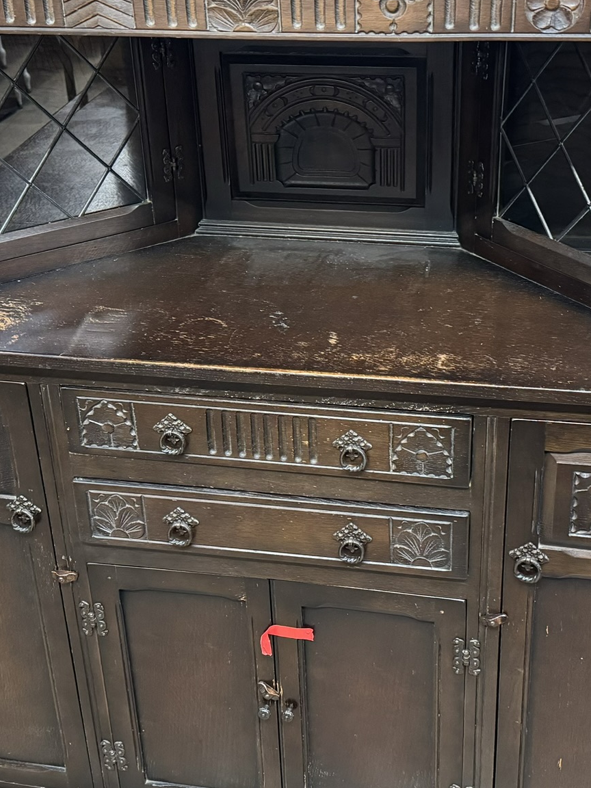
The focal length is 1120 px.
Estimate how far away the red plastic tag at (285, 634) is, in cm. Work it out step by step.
Edges: (260, 647), (312, 628)
Physical span ≈ 10.0 cm
Apparent span = √((312 − 260)² + (647 − 628)²) = 55 px
Depth = focal length × physical span / apparent span = 1120 × 10.0 / 55 = 203.6 cm
